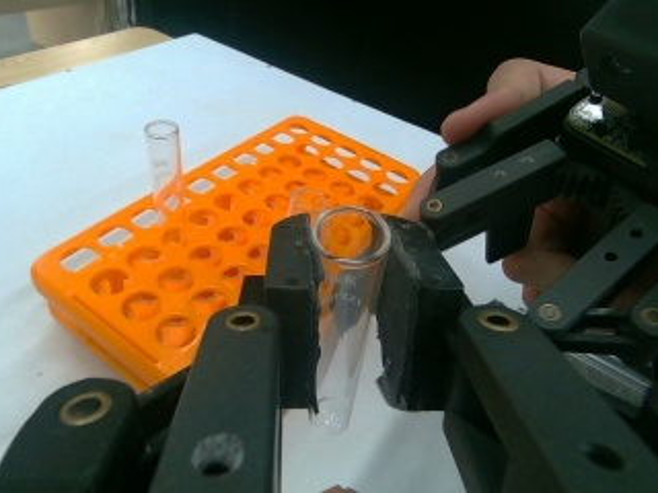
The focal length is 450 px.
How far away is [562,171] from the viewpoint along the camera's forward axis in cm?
14.7

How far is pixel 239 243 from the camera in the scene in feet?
0.827

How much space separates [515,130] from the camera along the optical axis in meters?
0.155

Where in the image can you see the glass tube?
(346, 309)

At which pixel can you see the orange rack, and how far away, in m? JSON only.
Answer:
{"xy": [202, 268], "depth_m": 0.231}

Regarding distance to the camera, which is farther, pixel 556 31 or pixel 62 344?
pixel 556 31

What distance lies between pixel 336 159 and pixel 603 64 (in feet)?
0.727

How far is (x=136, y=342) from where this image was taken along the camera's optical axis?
0.189 metres

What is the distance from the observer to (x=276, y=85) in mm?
515

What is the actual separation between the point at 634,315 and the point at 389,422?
0.157 metres

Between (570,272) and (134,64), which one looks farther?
(134,64)

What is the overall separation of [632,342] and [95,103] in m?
0.455

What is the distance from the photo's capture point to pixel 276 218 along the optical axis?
0.269 metres

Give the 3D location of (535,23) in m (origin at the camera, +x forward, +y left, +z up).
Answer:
(0.894, -0.401, 0.435)

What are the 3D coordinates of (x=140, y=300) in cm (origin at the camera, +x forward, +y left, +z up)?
(21.0, 9.1, -2.6)

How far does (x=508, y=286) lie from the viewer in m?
0.343

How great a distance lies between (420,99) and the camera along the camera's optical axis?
3.540ft

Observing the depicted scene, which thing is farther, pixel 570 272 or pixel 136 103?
pixel 136 103

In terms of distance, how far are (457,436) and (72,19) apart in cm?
216.3
